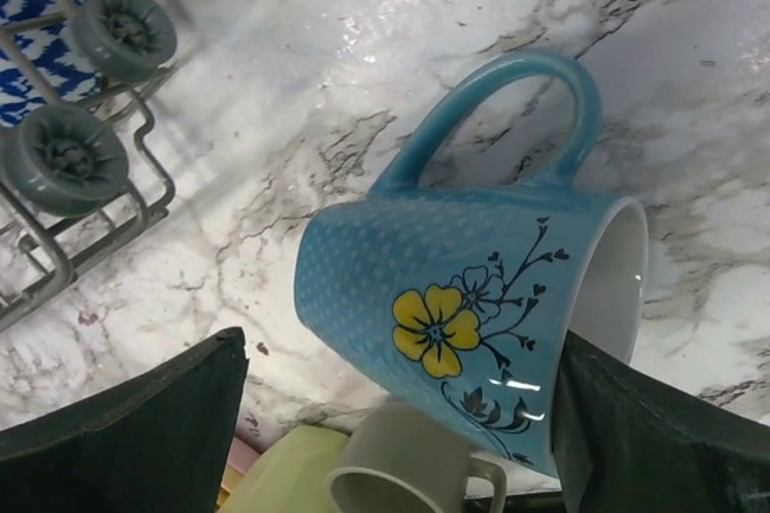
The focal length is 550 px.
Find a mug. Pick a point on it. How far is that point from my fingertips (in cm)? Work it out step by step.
Where the fingertips would meet: at (394, 338), depth ≈ 14.9 cm
Mug: at (446, 291), depth ≈ 13.0 cm
Ahead = object depth - fingertip depth = 13.0 - 14.9 = -1.9 cm
Right of the fingertips ≈ 1.3 cm
Down from the fingertips ≈ -1.4 cm
Distance = √(ahead² + right² + down²) = √((-1.9)² + 1.3² + (-1.4)²) = 2.7 cm
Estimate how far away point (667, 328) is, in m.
0.209
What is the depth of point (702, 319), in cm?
20.1
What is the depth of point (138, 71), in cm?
18.7
